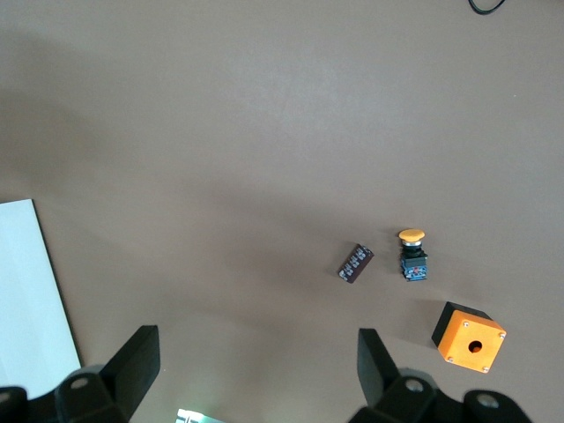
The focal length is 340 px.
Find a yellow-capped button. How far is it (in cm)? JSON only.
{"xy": [410, 235], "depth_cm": 53.9}
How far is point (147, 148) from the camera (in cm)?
56.3
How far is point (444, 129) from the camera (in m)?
0.529
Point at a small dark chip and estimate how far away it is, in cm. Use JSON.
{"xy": [361, 256], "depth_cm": 55.0}
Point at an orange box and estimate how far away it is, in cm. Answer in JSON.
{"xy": [467, 337], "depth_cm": 52.8}
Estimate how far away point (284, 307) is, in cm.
60.4
